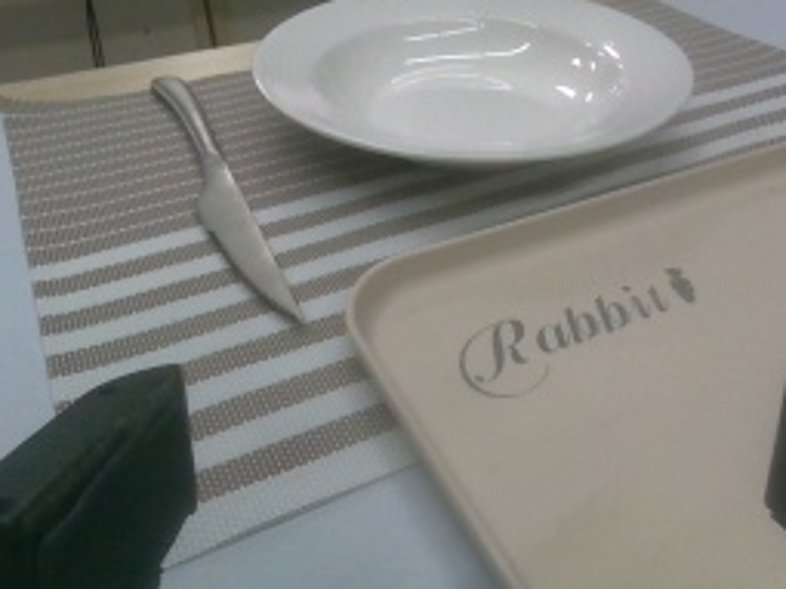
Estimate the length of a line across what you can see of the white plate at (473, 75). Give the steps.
True span ~ 20.2 cm
Edges: (254, 77), (691, 77)
Span in pixels = 691 - 254 = 437 px
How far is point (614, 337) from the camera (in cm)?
23.0
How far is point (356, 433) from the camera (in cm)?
20.2
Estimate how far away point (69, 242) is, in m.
0.27
